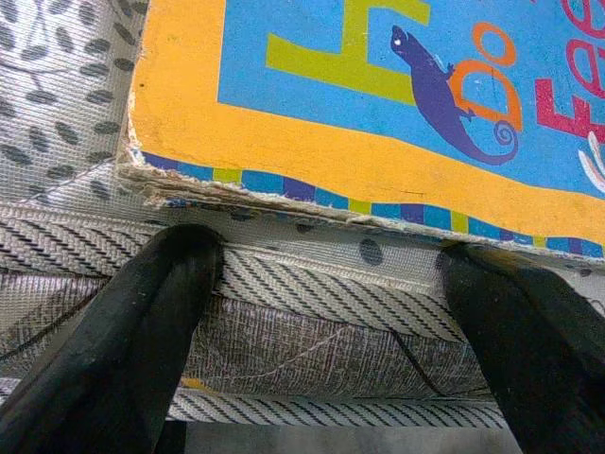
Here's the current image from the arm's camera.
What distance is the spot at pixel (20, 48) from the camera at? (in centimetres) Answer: 8.6cm
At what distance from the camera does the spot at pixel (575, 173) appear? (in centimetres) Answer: 12.0cm
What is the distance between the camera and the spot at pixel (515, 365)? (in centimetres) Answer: 7.2cm
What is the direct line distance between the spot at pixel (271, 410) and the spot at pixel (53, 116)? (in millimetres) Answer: 95mm
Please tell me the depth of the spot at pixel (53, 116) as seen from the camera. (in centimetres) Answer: 8.6cm
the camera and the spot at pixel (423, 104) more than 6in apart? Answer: no
